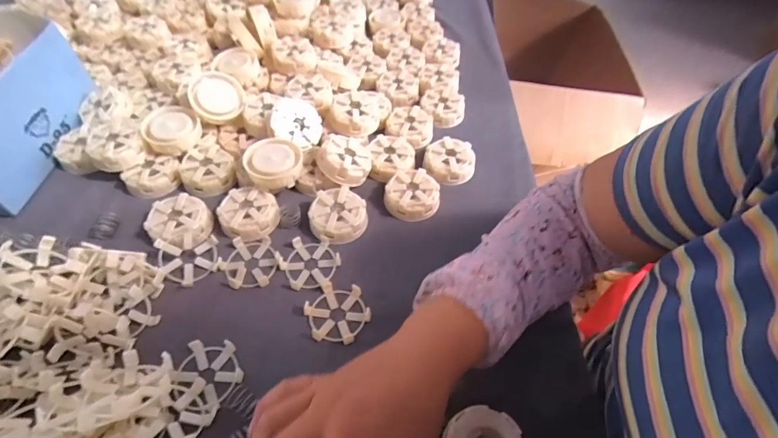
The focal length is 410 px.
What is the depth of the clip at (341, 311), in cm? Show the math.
Edges: (310, 328), (370, 307)
Actual size: about 6.3 cm
Apparent size = sqrt((370 - 310)^2 + (328 - 307)^2) = 64 px
Depth = focal length * actual size / apparent size = 410 * 6.3 / 64 = 40.4 cm
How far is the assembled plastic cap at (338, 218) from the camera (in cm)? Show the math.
Edges: (307, 215), (367, 215)
Actual size: about 7.0 cm
Apparent size = 367 - 307 = 60 px
Depth = focal length * actual size / apparent size = 410 * 7.0 / 60 = 47.8 cm
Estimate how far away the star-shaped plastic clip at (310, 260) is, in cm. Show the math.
Edges: (279, 264), (341, 264)
Actual size: about 6.7 cm
Apparent size = 341 - 279 = 62 px
Depth = focal length * actual size / apparent size = 410 * 6.7 / 62 = 44.3 cm
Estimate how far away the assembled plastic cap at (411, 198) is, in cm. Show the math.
Edges: (383, 194), (440, 194)
Actual size: about 7.0 cm
Apparent size = 440 - 383 = 57 px
Depth = focal length * actual size / apparent size = 410 * 7.0 / 57 = 50.4 cm
